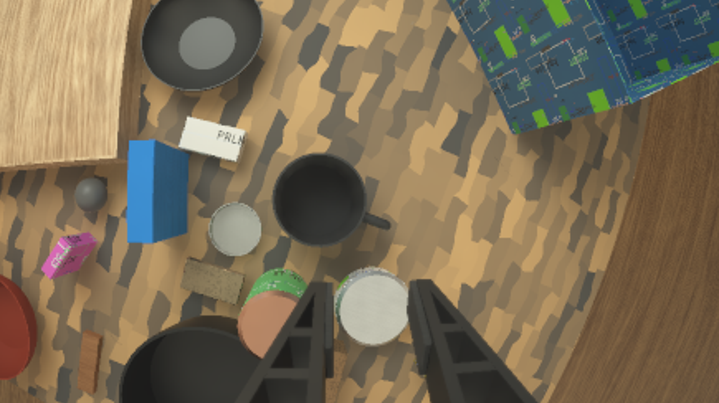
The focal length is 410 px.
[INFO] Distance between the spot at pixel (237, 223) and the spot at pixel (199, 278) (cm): 7.4
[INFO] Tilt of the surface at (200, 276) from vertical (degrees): 90
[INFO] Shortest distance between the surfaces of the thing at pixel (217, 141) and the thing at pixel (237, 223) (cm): 4.3
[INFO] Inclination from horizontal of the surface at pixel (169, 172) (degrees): 90
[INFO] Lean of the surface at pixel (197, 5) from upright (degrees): 57
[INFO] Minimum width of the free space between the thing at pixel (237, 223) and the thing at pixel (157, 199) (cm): 2.7
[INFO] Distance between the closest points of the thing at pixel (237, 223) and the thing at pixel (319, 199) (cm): 2.3
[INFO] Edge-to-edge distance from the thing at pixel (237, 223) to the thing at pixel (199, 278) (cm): 1.6
